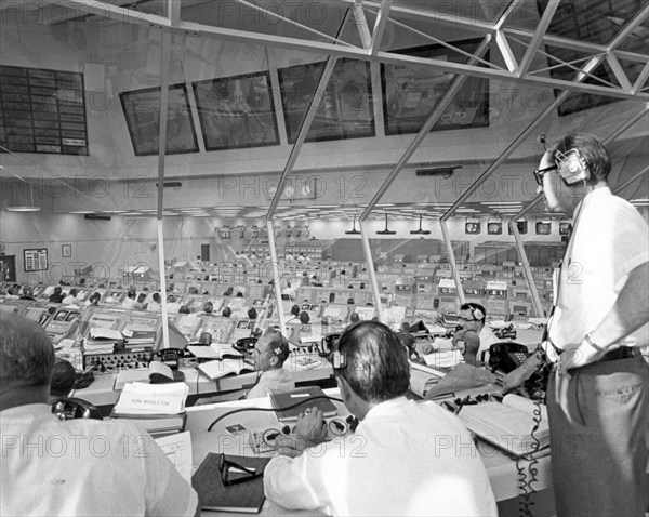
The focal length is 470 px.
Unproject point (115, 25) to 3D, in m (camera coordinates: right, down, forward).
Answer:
(-1.50, -1.67, 3.35)

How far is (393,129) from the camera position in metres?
4.48

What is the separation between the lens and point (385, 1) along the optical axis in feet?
9.64

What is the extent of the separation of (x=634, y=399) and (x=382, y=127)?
362 cm

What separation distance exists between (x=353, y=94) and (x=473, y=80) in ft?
3.70

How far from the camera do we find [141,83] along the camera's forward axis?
3.68 metres

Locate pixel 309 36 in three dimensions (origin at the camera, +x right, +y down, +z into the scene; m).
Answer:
(-0.10, -1.54, 3.26)

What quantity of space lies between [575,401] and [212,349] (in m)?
2.93

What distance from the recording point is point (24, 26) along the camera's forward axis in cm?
378

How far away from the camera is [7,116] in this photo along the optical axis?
3.82 meters

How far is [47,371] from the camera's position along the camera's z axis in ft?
3.48

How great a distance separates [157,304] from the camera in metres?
4.50

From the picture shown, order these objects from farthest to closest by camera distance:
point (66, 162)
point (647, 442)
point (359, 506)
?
point (66, 162), point (647, 442), point (359, 506)

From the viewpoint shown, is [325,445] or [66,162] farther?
[66,162]

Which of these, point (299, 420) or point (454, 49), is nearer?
point (299, 420)

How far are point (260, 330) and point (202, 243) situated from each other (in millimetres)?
1134

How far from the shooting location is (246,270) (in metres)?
5.22

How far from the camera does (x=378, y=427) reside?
3.54 feet

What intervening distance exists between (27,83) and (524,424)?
167 inches

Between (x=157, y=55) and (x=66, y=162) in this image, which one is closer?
(x=157, y=55)

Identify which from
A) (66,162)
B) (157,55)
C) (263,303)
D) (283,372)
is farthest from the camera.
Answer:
(263,303)

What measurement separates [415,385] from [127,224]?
340 cm

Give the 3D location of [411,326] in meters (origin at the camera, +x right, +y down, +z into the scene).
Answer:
(0.87, 0.67, 4.68)
